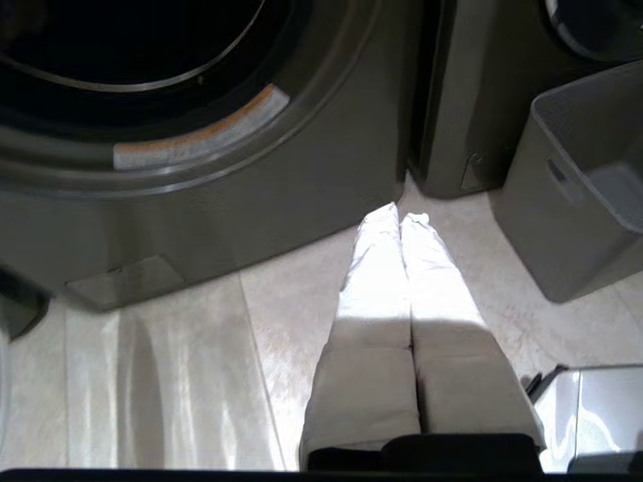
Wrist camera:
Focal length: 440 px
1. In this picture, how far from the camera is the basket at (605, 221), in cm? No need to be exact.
Around 54 centimeters.
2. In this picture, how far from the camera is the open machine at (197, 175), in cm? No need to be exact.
Around 61 centimeters.
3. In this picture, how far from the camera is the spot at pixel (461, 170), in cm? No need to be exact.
Around 81 centimeters.
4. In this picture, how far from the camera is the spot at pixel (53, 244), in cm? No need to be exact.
Around 63 centimeters.
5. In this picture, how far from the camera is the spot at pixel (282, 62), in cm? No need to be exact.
Around 55 centimeters.
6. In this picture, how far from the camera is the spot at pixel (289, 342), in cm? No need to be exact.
Around 78 centimeters.
